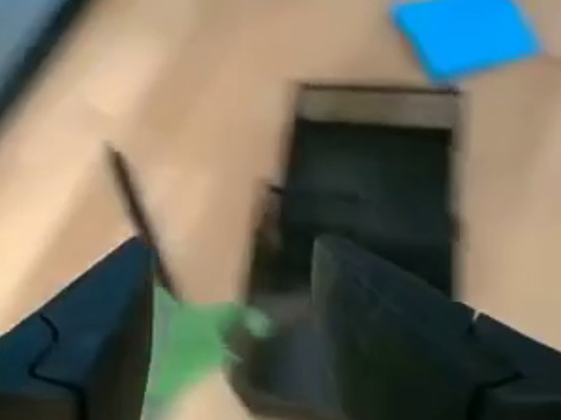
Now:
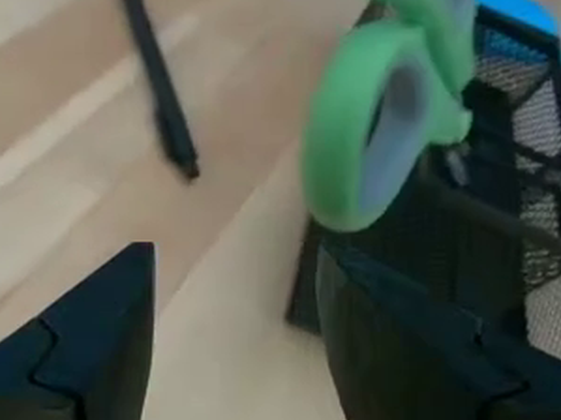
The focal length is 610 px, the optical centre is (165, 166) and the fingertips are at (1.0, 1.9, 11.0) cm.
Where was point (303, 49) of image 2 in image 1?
[257, 143]
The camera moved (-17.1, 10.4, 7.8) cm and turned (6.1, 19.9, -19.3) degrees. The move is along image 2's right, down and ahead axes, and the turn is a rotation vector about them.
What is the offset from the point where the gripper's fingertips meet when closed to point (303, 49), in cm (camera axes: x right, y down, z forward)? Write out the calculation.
In image 1: (257, 143)
Lens distortion: small
Without the rotation = (257, 143) rotated by (-6.1, -19.9, 19.3) degrees = (38, 204)
Disparity in x = 38 - 303 = -265 px
Pixels from centre = 38 - 165 = -127 px
Depth = (focal length · move right - pixels from centre · move ahead) / disparity = (610 · (-17.1) - (-127) · 7.8) / (-265) = (-10431 - (-990.6)) / (-265) = -9440.4 / (-265) = 35.6 cm
Right of the camera = (x - centre x) · depth / focal length = (303 - 165) · 35.6 / 610 = 8.1 cm
Down from the camera = (y - centre y) · depth / focal length = (49 - 166) · 35.6 / 610 = -6.8 cm
Offset = (right, down, depth) - fingertips = (8.1, -6.8, 35.6) - (1.0, 1.9, 11.0) = (7.1, -8.7, 24.6) cm
Is that point where the fingertips would close? no
